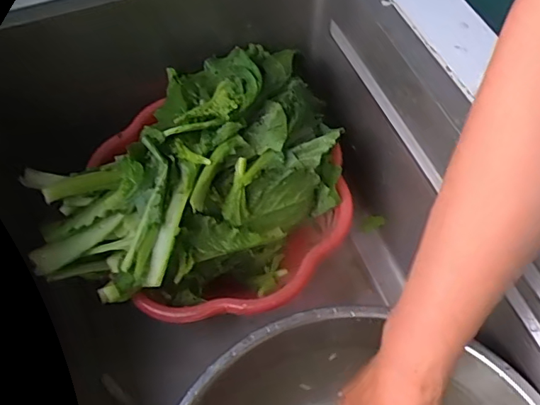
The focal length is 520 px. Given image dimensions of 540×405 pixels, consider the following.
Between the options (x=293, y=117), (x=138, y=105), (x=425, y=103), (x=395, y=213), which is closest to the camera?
(x=425, y=103)

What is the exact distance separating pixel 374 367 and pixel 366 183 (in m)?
0.248

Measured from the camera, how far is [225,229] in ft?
1.463

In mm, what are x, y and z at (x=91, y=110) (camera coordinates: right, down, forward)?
(-204, -106, 595)

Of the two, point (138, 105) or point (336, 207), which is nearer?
point (336, 207)

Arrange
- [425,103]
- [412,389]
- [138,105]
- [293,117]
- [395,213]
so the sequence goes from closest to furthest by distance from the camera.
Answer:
1. [412,389]
2. [425,103]
3. [293,117]
4. [395,213]
5. [138,105]

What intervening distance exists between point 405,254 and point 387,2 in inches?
9.12

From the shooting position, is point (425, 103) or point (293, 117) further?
point (293, 117)

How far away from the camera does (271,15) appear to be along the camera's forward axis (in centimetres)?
51.0

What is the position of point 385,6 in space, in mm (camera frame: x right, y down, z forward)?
(98, -167, 441)

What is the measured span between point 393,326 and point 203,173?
190 millimetres

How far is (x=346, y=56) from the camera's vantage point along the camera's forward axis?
0.501m

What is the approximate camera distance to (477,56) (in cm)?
40.8

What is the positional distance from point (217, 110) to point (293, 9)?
0.506 ft

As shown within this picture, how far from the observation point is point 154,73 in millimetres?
562

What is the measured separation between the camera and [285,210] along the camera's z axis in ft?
1.564

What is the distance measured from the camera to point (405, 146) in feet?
1.478

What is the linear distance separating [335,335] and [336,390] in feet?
0.161

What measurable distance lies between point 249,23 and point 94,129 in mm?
241

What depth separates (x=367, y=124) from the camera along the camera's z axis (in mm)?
513

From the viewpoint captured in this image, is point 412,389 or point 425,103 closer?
point 412,389

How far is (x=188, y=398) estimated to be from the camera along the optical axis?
1.190 ft

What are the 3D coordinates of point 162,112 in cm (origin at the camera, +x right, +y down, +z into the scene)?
(-10.1, -8.5, 48.9)
